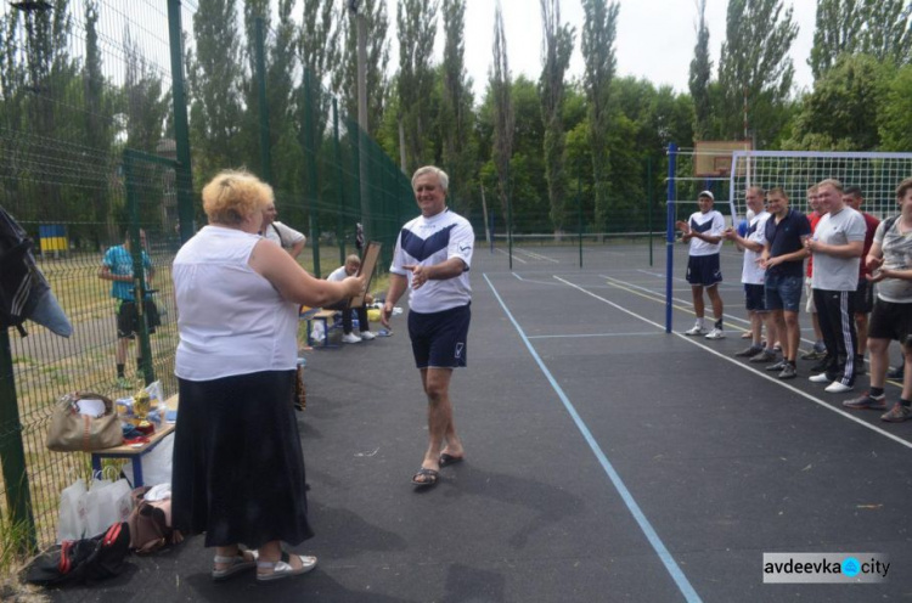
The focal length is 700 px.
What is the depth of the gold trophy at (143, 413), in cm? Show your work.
Opposite edges: (140, 389), (146, 434)
Physical span ≈ 26.2 cm
Span in the image = sqrt((146 - 140)^2 + (434 - 389)^2) = 45 px
Distance = focal length * physical span / span in the image = 700 * 26.2 / 45 = 407.6 cm
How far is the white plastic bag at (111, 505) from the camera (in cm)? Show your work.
Opposite edges: (95, 480), (95, 536)
Physical span ≈ 27.4 cm
Span in the image = 536 - 480 = 56 px
Distance = focal length * physical span / span in the image = 700 * 27.4 / 56 = 342.5 cm
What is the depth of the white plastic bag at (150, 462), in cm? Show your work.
Opposite edges: (123, 471), (174, 437)
Physical span ≈ 34.8 cm
Span in the image = sqrt((174 - 123)^2 + (471 - 437)^2) = 61 px
Distance = focal length * physical span / span in the image = 700 * 34.8 / 61 = 399.3 cm
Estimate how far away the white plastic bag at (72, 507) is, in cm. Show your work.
Opposite edges: (76, 480), (70, 541)
Physical span ≈ 29.7 cm
Span in the image = sqrt((76 - 70)^2 + (541 - 480)^2) = 61 px
Distance = focal length * physical span / span in the image = 700 * 29.7 / 61 = 340.8 cm
